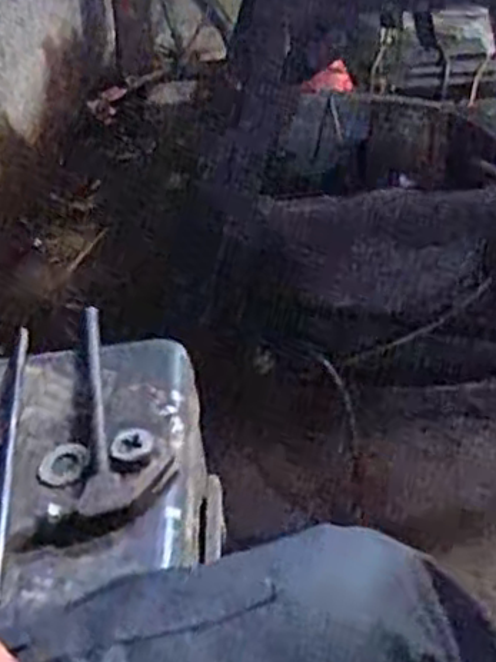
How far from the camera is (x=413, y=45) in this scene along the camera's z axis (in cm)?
189.7

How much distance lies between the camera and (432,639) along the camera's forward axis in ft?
1.616

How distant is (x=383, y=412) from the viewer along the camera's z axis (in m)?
1.351

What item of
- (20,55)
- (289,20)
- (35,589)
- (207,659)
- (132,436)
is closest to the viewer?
(207,659)

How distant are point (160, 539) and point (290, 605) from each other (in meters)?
0.231

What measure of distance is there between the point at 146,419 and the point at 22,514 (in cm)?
13.6

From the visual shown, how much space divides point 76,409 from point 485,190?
2.619 ft

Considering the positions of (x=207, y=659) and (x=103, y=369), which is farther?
(x=103, y=369)

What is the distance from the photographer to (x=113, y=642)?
47.2cm

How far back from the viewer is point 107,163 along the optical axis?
2159 mm

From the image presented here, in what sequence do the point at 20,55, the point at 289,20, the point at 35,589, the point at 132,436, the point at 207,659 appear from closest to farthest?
the point at 207,659, the point at 35,589, the point at 132,436, the point at 289,20, the point at 20,55

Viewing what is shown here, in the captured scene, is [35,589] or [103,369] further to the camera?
[103,369]

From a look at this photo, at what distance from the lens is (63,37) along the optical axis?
2.325 metres

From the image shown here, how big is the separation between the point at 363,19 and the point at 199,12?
1000mm

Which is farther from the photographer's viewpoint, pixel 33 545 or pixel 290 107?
pixel 290 107

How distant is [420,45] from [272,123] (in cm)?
36.9

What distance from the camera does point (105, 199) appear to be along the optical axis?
7.156 ft

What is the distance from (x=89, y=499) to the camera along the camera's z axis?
0.701m

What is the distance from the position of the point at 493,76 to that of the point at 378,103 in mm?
279

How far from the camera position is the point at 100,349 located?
862 millimetres

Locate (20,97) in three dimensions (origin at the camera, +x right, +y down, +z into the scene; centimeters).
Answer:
(-54.1, -55.2, 203.3)

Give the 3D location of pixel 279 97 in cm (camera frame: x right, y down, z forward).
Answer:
(7.0, -51.4, 190.1)

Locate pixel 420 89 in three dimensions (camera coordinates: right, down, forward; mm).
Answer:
(391, -544, 1940)
